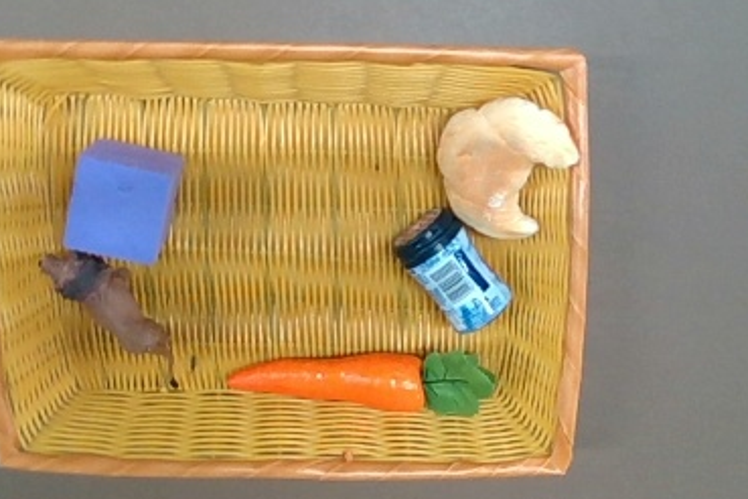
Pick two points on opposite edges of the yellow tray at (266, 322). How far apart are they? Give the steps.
Physical size ~ 28.4 cm
Edge pixels: (265, 475), (270, 45)
Size in pixels = sqrt((270 - 265)**2 + (475 - 45)**2) = 430 px
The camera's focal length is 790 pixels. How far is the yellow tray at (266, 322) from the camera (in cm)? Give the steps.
Distance from the camera = focal length * physical size / size in pixels = 790 * 28.4 / 430 = 52.2 cm
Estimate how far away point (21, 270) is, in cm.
52.8
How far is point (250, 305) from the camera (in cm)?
57.1
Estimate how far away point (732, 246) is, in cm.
57.1
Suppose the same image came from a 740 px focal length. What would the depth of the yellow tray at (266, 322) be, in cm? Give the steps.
Distance from the camera = focal length * physical size / size in pixels = 740 * 28.4 / 430 = 48.9 cm
